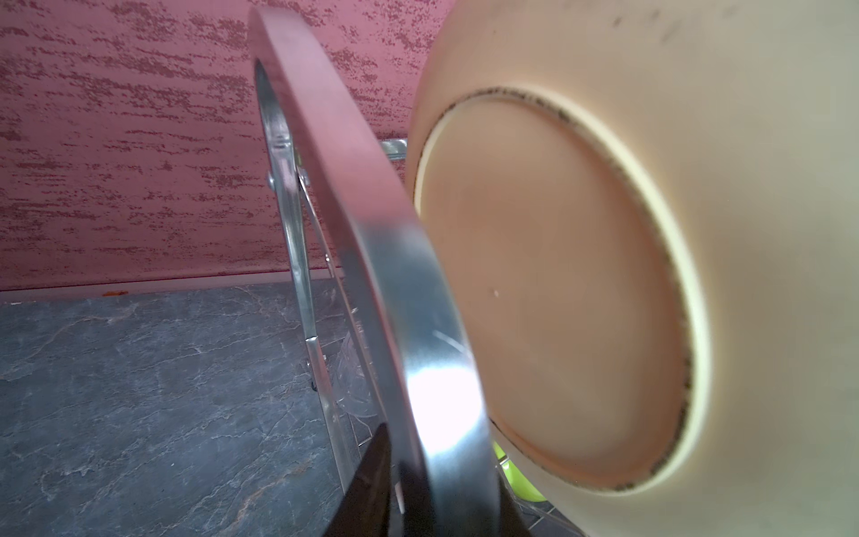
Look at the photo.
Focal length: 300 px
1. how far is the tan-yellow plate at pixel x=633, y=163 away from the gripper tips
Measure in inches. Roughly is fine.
roughly 3 in
